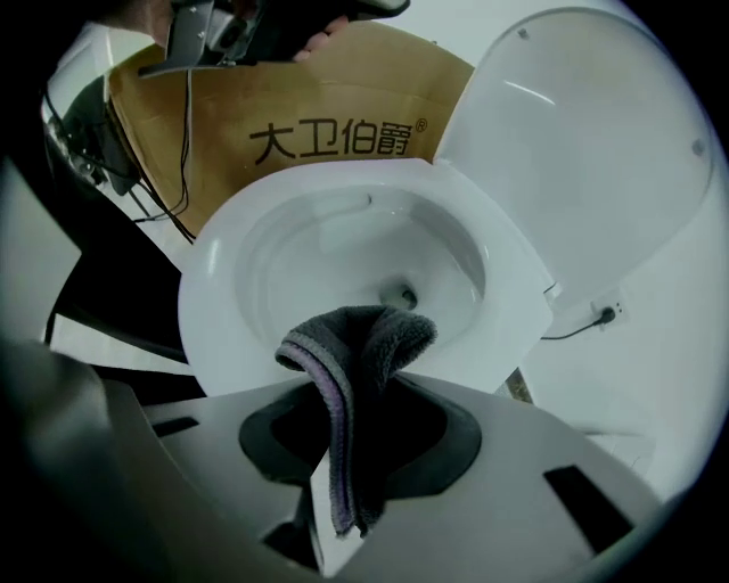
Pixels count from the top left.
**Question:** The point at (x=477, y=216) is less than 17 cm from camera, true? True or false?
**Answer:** False

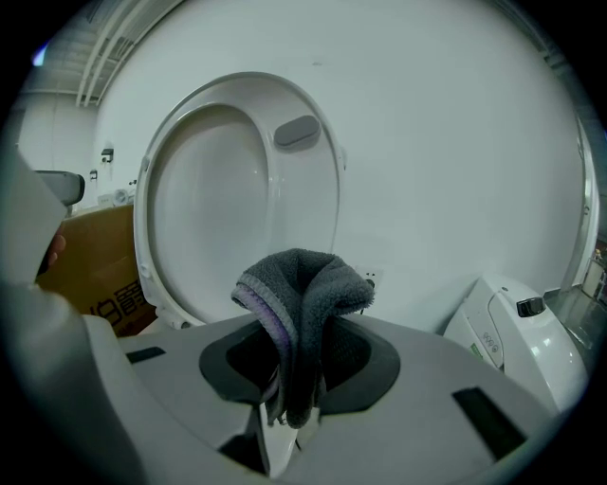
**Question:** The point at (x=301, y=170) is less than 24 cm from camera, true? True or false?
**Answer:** True

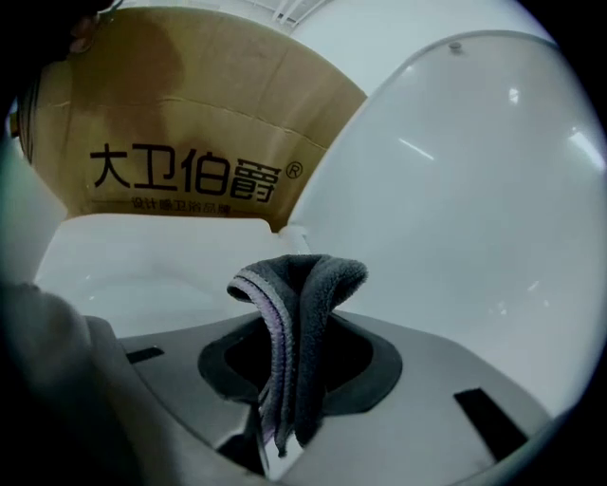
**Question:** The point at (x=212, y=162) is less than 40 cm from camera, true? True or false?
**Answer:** True

